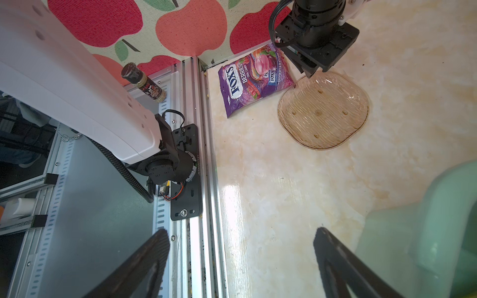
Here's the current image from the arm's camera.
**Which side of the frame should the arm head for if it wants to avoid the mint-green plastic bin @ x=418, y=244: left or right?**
left

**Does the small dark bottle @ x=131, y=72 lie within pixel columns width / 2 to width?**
no

